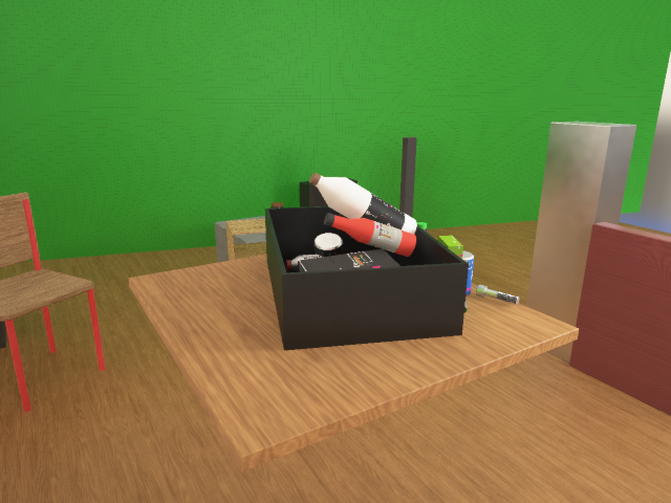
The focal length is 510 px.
(1) Compute the norm of the vector from the bottle at (360, 202) to the can at (328, 244). Use m.
Solution: 0.22 m
(2) What's the depth of the can at (328, 244) in this frame (m)?
Solution: 1.48 m
(3) Can you tell if the bottle at (360, 202) is closer to the camera than the point at (534, 410)? Return a boolean.
Solution: True
(4) distance the bolt at (501, 297) and the point at (534, 410)
Use m.
Solution: 1.17 m
(5) When you look at this photo, can you tell me which of the two, the point at (457, 321) or the bolt at (501, 297), is positioned farther away from the camera that took it?
Solution: The bolt at (501, 297)
(6) Distance from camera to the point at (617, 454): does it exceed 3 m? Return a boolean.
Solution: False
